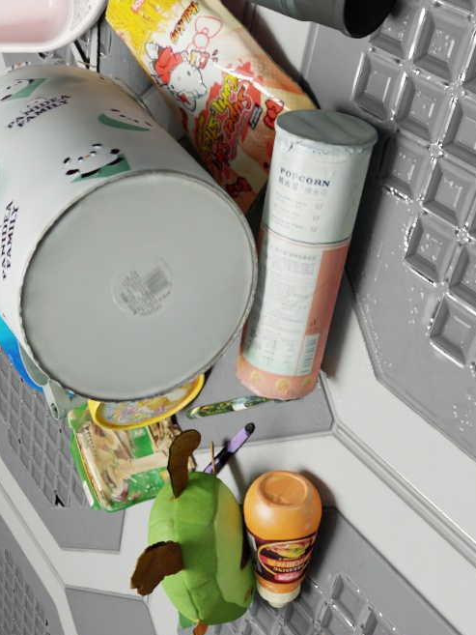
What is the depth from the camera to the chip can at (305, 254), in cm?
67.0
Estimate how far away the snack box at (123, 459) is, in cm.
97.7
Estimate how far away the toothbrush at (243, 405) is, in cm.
83.9
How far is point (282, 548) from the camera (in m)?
0.77
